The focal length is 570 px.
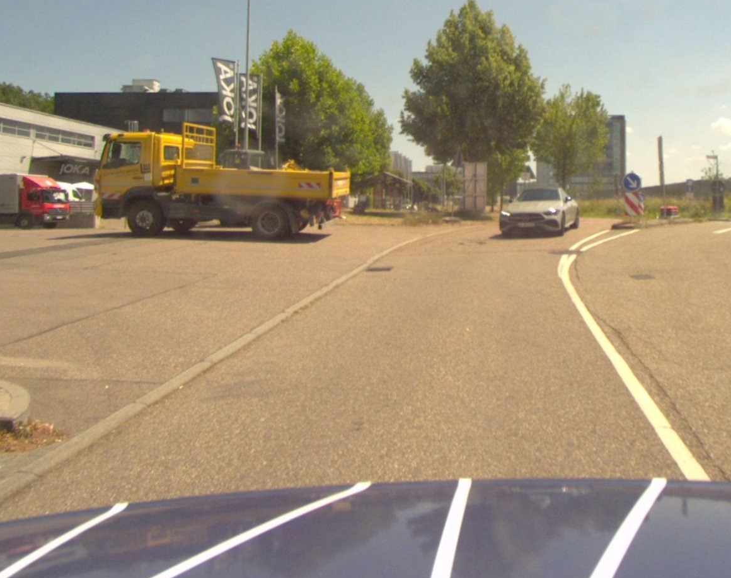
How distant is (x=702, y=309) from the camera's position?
22.3ft

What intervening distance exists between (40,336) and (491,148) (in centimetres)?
2434

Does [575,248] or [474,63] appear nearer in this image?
[575,248]

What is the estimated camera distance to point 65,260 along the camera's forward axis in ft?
41.2

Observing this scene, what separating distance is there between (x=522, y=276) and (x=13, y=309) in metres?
7.56

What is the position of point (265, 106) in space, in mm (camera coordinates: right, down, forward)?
(-5797, -11029, 35060)

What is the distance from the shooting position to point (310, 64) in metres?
34.3

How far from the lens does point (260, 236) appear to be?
50.9ft

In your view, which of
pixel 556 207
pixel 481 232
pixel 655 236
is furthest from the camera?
pixel 481 232

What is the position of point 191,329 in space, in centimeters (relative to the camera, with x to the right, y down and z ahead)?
(-194, 43, 739)

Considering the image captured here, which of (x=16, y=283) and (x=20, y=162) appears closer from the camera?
(x=16, y=283)

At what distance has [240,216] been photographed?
1565cm

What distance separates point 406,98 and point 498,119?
217 inches

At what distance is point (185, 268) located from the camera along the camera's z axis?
11855 millimetres

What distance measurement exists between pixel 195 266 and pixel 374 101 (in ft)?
119

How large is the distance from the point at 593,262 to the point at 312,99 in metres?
25.4

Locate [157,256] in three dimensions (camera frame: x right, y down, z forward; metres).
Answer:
(-4.27, -0.78, 13.29)

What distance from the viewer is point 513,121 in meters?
23.5

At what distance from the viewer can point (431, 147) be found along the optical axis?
2810 cm

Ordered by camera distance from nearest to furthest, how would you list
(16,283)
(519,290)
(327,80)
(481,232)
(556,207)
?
(519,290) < (16,283) < (556,207) < (481,232) < (327,80)

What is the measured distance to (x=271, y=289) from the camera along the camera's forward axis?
983cm

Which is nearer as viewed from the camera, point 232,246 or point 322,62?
point 232,246

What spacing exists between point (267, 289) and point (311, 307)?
148cm
